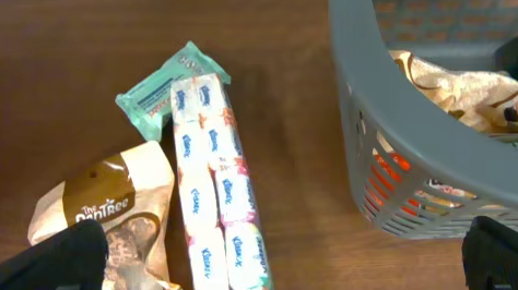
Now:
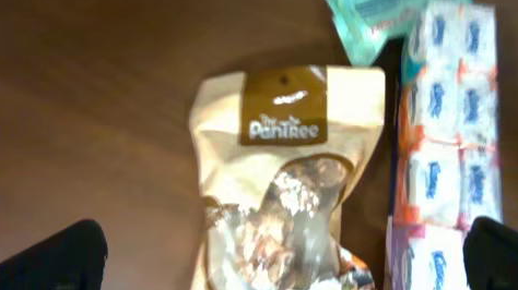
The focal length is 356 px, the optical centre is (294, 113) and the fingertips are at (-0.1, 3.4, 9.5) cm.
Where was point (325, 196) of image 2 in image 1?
[140, 248]
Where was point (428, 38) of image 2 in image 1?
[174, 107]
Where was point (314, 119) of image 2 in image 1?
[124, 194]
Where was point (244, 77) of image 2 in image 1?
[64, 185]
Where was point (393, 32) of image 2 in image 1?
[167, 110]
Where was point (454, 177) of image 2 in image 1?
[211, 192]
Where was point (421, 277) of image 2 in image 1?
[196, 272]
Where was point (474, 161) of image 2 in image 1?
[223, 176]
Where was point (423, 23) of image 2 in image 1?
[171, 99]
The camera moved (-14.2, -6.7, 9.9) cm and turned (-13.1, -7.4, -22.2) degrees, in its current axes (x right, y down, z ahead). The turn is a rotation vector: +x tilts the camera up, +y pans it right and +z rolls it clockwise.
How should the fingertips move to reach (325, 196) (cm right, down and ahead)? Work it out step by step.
Match in image 1: (140, 248)
Lens distortion: small
Without the rotation = (140, 248) rotated by (13.1, 7.4, 22.2) degrees = (175, 106)
Shift in x = 175 − 325 = -150 px
Pixels from centre = 175 − 294 = -119 px
Depth = (focal length × move right − pixels from centre × move ahead) / shift = (356 × (-14.2) − (-119) × 9.9) / (-150) = (-5055.2 − (-1178.1)) / (-150) = -3877.1 / (-150) = 25.8 cm
Right of the camera = (x − centre x) × depth / focal length = (325 − 294) × 25.8 / 356 = 2.2 cm
Down from the camera = (y − centre y) × depth / focal length = (196 − 113) × 25.8 / 356 = 6.0 cm
From the fingertips = (right, down, depth) − fingertips = (2.2, 6.0, 25.8) − (-0.1, 3.4, 9.5) = (2.3, 2.6, 16.3) cm
Between the fingers? no
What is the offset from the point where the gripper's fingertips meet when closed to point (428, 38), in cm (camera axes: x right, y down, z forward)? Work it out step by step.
Match in image 1: (174, 107)
Lens distortion: small
Without the rotation = (174, 107) rotated by (13.1, 7.4, 22.2) degrees = (245, -10)
Shift in x = 245 − 428 = -183 px
Pixels from centre = 245 − 294 = -49 px
Depth = (focal length × move right − pixels from centre × move ahead) / shift = (356 × (-14.2) − (-49) × 9.9) / (-183) = (-5055.2 − (-485.1)) / (-183) = -4570.1 / (-183) = 25.0 cm
Right of the camera = (x − centre x) × depth / focal length = (428 − 294) × 25.0 / 356 = 9.4 cm
Down from the camera = (y − centre y) × depth / focal length = (38 − 113) × 25.0 / 356 = -5.3 cm
From the fingertips = (right, down, depth) − fingertips = (9.4, -5.3, 25.0) − (-0.1, 3.4, 9.5) = (9.5, -8.7, 15.5) cm
Between the fingers? no
